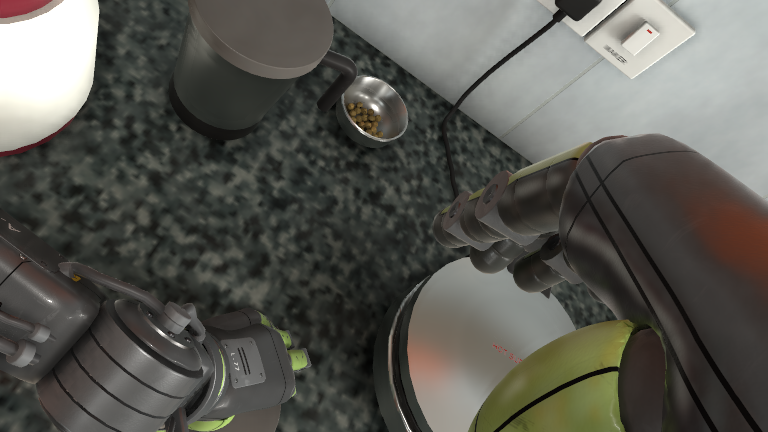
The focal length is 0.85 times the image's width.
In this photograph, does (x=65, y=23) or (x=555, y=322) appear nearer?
(x=65, y=23)

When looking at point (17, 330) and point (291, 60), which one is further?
point (291, 60)

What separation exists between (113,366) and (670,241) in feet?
0.950

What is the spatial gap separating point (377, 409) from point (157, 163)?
12.69 inches

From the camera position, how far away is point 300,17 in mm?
592

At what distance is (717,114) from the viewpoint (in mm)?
758

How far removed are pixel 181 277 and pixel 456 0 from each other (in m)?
0.439

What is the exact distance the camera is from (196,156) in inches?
25.87

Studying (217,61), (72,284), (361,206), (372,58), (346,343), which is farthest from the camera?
(372,58)

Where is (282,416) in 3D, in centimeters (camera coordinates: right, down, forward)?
(-9.2, 18.2, 59.3)

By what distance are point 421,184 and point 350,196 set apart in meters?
0.104

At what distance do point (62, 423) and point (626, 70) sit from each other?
0.664m

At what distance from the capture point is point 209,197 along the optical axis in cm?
64.6

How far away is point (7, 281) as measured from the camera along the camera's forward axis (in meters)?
0.310

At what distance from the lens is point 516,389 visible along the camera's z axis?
104 mm

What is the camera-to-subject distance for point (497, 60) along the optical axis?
80.3 centimetres

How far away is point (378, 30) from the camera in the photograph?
0.828 m

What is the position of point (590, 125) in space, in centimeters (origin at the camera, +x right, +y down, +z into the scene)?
(26.3, -11.5, 83.1)

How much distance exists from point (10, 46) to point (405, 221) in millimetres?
431

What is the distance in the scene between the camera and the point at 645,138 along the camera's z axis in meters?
0.130

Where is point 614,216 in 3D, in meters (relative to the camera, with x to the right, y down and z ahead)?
(0.040, 0.000, 0.114)

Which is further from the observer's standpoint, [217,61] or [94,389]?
[217,61]

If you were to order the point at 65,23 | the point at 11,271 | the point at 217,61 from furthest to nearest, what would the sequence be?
the point at 217,61
the point at 65,23
the point at 11,271
